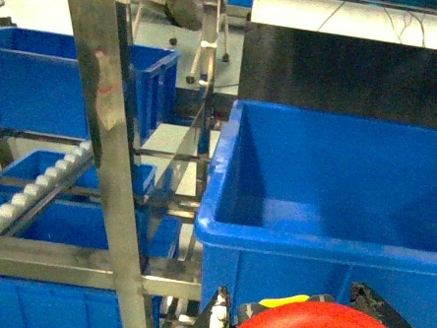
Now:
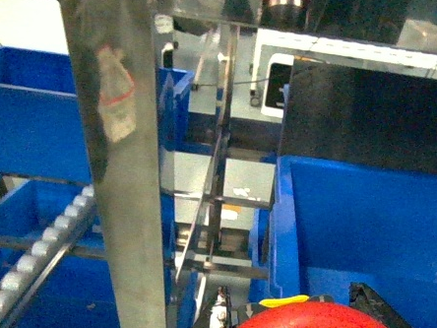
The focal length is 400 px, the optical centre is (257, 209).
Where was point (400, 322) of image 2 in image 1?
on the gripper
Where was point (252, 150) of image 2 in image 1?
hidden
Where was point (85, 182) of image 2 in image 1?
[82, 138]
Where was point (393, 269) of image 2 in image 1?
[336, 202]
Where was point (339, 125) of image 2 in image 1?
[284, 74]
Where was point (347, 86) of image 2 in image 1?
[289, 41]
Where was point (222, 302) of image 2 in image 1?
on the gripper
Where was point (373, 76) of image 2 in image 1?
[309, 33]
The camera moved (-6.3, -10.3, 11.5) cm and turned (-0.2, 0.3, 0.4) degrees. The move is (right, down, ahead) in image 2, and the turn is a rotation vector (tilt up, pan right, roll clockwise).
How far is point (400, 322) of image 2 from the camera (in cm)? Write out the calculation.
In image 1: it moves with the camera, so can't triangulate
Depth ≈ 6.6 cm
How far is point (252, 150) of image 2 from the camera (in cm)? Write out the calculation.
In image 1: hidden, so can't triangulate
Depth ≈ 98.8 cm
